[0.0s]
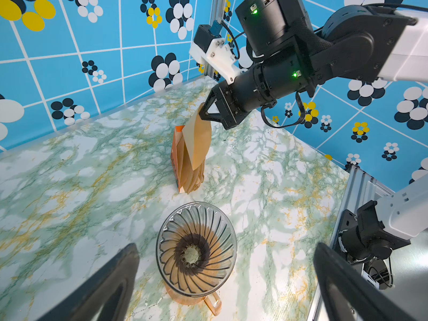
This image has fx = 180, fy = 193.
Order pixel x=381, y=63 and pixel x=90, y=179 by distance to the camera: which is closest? Pixel x=381, y=63.
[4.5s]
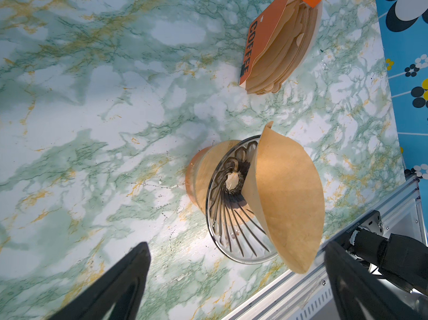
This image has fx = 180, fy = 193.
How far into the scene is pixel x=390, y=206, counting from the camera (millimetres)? About 461 millimeters.
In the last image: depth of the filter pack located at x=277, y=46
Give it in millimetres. About 264 millimeters.
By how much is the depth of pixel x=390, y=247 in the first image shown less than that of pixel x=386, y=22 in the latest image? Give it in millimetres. 99 millimeters.
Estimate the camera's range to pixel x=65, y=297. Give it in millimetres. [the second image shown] About 272 millimeters.
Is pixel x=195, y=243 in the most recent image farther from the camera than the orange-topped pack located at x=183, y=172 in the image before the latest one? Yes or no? No.
